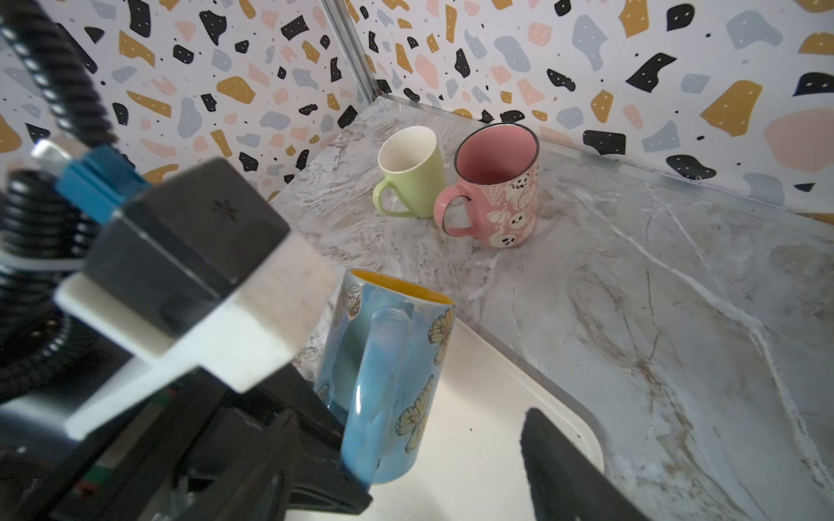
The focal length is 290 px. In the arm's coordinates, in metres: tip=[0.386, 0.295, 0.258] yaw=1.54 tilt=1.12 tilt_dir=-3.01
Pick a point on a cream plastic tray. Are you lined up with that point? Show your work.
Cream plastic tray: at (464, 480)
Where the gripper would land if lowered straight down: (487, 462)
Error right in the picture ≈ -0.024 m
Error up in the picture ≈ -0.013 m
Picture right, in the arm's axes = (cos(yaw), sin(yaw)) = (cos(1.54), sin(1.54)) = (0.031, 1.000)
Picture up, in the arm's axes = (-sin(yaw), cos(yaw)) = (-1.000, 0.031)
Move = error right × picture right + error up × picture up = -0.024 × (0.031, 1.000) + (-0.013) × (-1.000, 0.031) = (0.012, -0.024) m
Goal = tip + move = (0.386, 0.295) + (0.012, -0.024) = (0.398, 0.271) m
Length of the move = √(0.012² + (-0.024)²) = 0.027 m
Lined up (within 0.02 m)? 0.027 ≥ 0.02, so no
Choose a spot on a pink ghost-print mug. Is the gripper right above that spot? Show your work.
Pink ghost-print mug: at (496, 158)
Where the gripper would land if lowered straight down: (487, 462)
Error right in the picture ≈ 0.066 m
Error up in the picture ≈ 0.281 m
Picture right, in the arm's axes = (cos(yaw), sin(yaw)) = (cos(1.54), sin(1.54)) = (0.031, 1.000)
Picture up, in the arm's axes = (-sin(yaw), cos(yaw)) = (-1.000, 0.031)
Move = error right × picture right + error up × picture up = 0.066 × (0.031, 1.000) + 0.281 × (-1.000, 0.031) = (-0.279, 0.075) m
Goal = tip + move = (0.386, 0.295) + (-0.279, 0.075) = (0.107, 0.370) m
Length of the move = √((-0.279)² + 0.075²) = 0.289 m
Lined up (within 0.02 m)? 0.289 ≥ 0.02, so no
